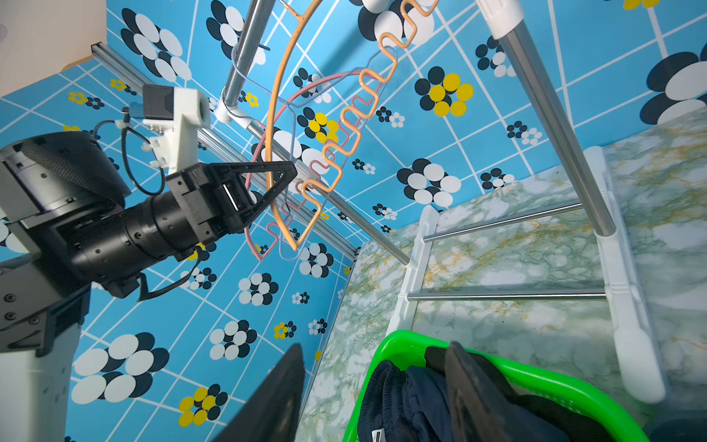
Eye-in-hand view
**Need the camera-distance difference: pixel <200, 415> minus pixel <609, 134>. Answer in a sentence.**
Depth-wise, pixel <200, 415> exceeds pixel <609, 134> by 14 centimetres.

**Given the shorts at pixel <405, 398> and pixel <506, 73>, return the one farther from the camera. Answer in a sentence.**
Comparing how far the shorts at pixel <405, 398> and pixel <506, 73> are from the camera, the farther is pixel <506, 73>.

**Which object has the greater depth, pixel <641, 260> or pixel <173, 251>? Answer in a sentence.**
Given pixel <641, 260> and pixel <173, 251>, the farther one from the lens is pixel <641, 260>.

